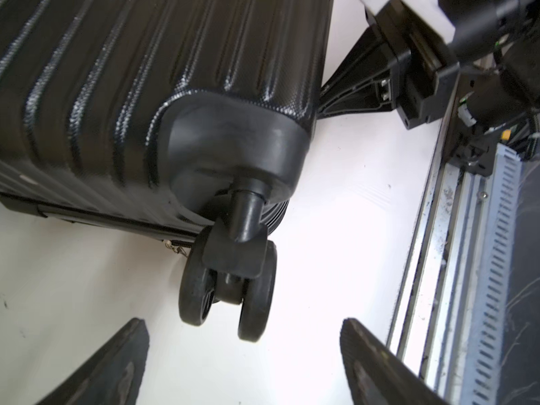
<question>Compute the distance between the fingertips and the suitcase seen at (124, 114).
Options: 5.6 cm | 10.0 cm</question>
<answer>10.0 cm</answer>
